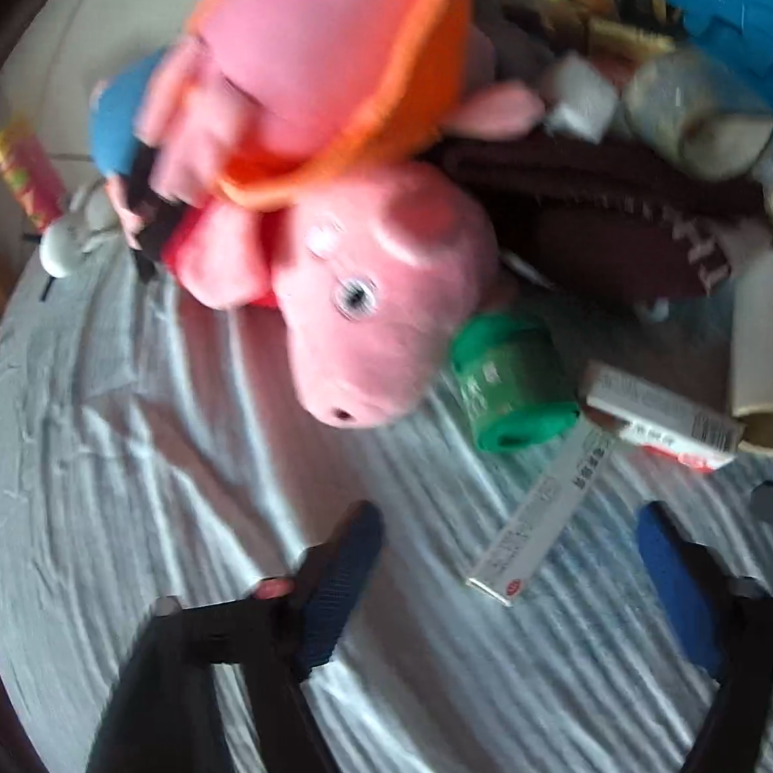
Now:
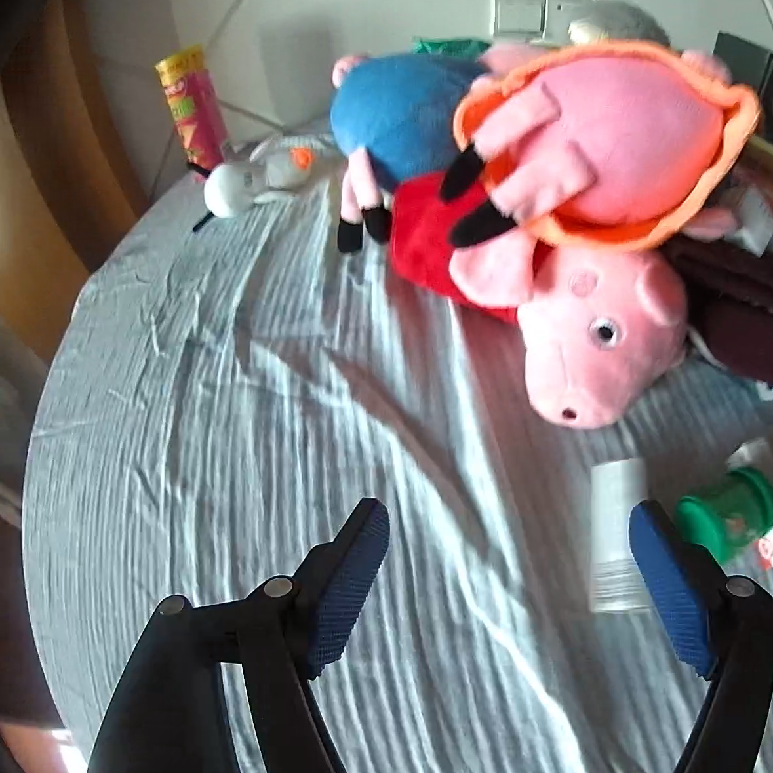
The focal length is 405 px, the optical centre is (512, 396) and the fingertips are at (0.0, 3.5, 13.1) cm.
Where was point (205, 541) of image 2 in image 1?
[89, 623]
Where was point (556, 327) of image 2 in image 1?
[302, 308]
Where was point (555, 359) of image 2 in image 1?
[306, 350]
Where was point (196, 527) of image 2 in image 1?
[80, 611]
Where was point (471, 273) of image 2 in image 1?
[201, 274]
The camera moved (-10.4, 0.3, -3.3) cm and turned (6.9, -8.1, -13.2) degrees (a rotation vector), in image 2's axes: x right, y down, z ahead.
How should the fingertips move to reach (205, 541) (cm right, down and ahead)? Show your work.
Match in image 1: (89, 623)
Lens distortion: too large to triangulate
Depth by eye: about 16.8 cm
Right of the camera: about -17.2 cm
Down from the camera: about 8.2 cm
From the fingertips = (right, down, depth) - fingertips = (-17.2, 8.2, 16.8) - (0.0, 3.5, 13.1) = (-17.2, 4.7, 3.7) cm
If I closed now, would that point be between the fingertips? no
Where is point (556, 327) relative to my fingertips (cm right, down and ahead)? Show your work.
Match in image 1: (302, 308)
Lens distortion: too large to triangulate
Depth by eye: about 18.9 cm
Right of the camera = (x - centre x) * depth / focal length = (556 - 512) * 18.9 / 405 = 2.1 cm
Down from the camera = (y - centre y) * depth / focal length = (327 - 396) * 18.9 / 405 = -3.2 cm
From the fingertips = (right, down, depth) - fingertips = (2.1, -3.2, 18.9) - (0.0, 3.5, 13.1) = (2.1, -6.7, 5.8) cm
If I closed now, would that point be between the fingertips? no
